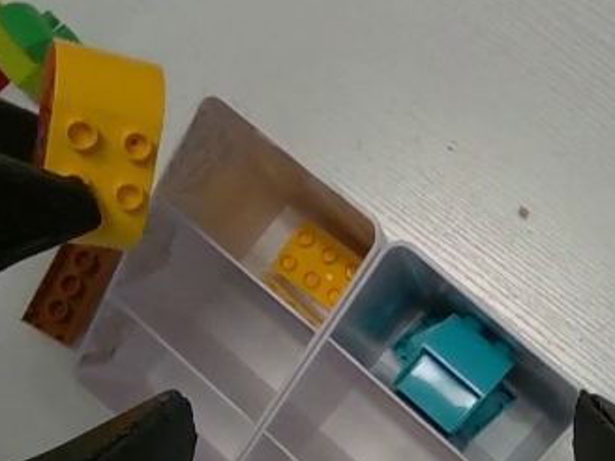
The point at <34, 405> sits 44.5 centimeters from the camera.
Out of the point at <134, 137> and the point at <119, 364>, closest to the camera is the point at <134, 137>.
Seen from the camera, the point at <473, 218> lies at a depth of 40.5 centimeters.
The distance from the camera to the point at <612, 145> is 39.4 centimeters.
The point at <582, 30> is at a depth of 41.4 centimeters.
A straight line from the point at <379, 113> to the point at <34, 405> would be 26.4 centimeters long.
The distance between the camera and the point at <379, 113> comes out to 43.3 centimeters.
